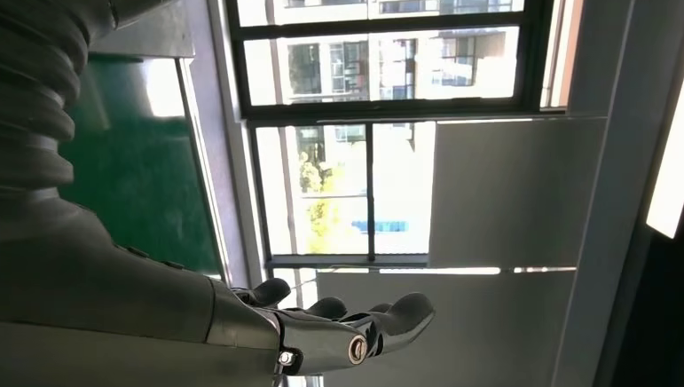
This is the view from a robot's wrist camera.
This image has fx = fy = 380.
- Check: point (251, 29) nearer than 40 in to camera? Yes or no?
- no
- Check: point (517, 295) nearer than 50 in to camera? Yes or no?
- no
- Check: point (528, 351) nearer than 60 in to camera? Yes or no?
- no
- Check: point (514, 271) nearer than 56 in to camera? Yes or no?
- no
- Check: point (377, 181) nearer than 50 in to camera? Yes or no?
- no
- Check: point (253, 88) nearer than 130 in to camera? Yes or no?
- yes
